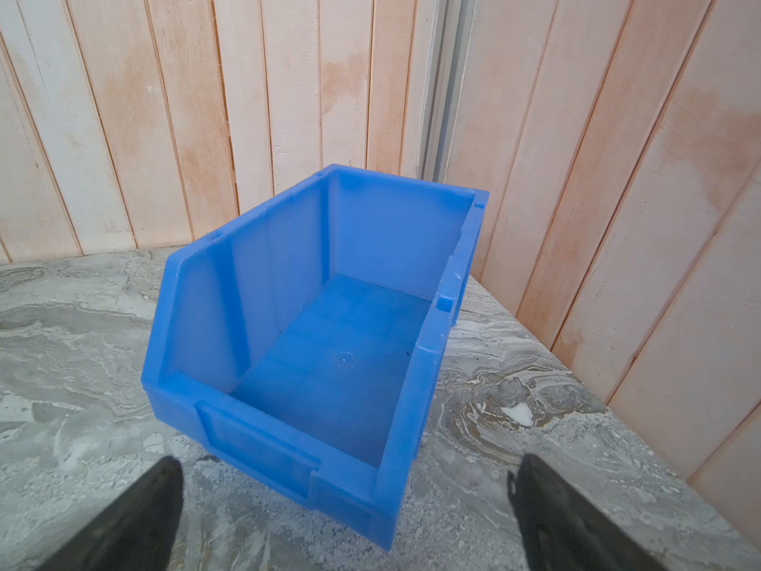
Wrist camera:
the blue bin located at <310, 301> overall length:
24.6 cm.
the blue bin located at <310, 301> depth from viewpoint:
34.7 cm.
